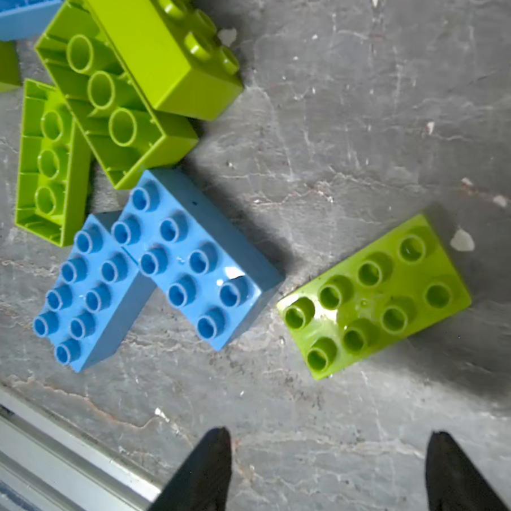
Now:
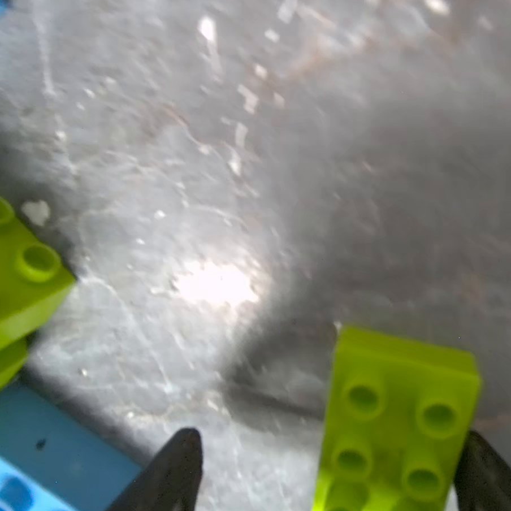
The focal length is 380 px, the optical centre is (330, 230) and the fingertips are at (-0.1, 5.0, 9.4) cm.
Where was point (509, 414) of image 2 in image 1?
out of view
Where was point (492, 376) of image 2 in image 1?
out of view
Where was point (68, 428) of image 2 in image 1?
[210, 206]
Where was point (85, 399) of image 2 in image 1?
[225, 187]
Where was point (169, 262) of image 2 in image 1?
[313, 73]
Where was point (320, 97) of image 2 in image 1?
out of view
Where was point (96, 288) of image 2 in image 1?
[255, 94]
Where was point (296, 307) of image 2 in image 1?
[400, 110]
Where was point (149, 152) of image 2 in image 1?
out of view
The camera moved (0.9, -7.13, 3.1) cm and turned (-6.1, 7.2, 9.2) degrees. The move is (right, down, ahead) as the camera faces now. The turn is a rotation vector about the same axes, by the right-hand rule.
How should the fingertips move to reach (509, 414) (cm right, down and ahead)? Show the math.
Match in image 1: out of view, so can't triangulate
Depth by eye ≈ 9.1 cm
Right of the camera ≈ 4.3 cm
Down from the camera ≈ 4.2 cm
From the fingertips = (right, down, depth) − fingertips = (4.3, 4.2, 9.1) − (-0.1, 5.0, 9.4) = (4.4, -0.8, -0.3) cm
Is that point where the fingertips would close? maybe
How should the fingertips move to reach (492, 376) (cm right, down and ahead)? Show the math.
Match in image 1: out of view, so can't triangulate
Depth by eye ≈ 8.9 cm
Right of the camera ≈ 3.8 cm
Down from the camera ≈ 3.2 cm
From the fingertips = (right, down, depth) − fingertips = (3.8, 3.2, 8.9) − (-0.1, 5.0, 9.4) = (3.9, -1.8, -0.5) cm
Is that point where the fingertips would close? no
